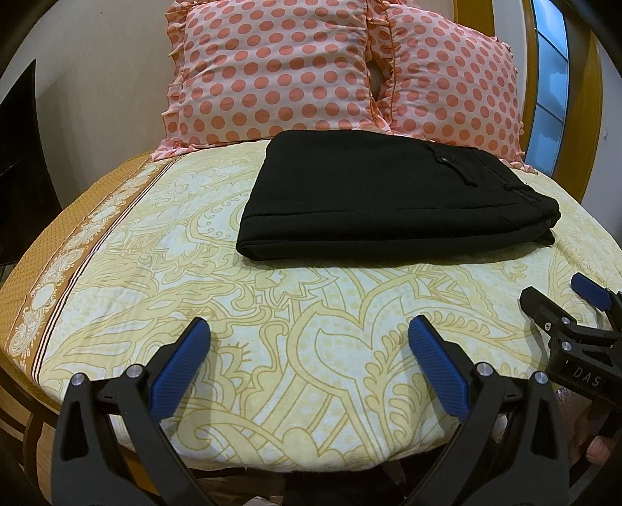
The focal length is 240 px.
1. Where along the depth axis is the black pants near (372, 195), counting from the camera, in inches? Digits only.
7.2
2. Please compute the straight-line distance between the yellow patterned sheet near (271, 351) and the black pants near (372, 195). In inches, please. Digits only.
5.4
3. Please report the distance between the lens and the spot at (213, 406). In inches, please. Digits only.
3.4
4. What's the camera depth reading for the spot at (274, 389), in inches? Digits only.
3.7
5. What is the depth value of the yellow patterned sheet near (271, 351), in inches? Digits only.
4.3
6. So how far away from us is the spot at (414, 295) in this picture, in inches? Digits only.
5.2
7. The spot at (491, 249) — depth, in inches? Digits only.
6.0
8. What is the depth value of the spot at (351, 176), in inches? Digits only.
8.3
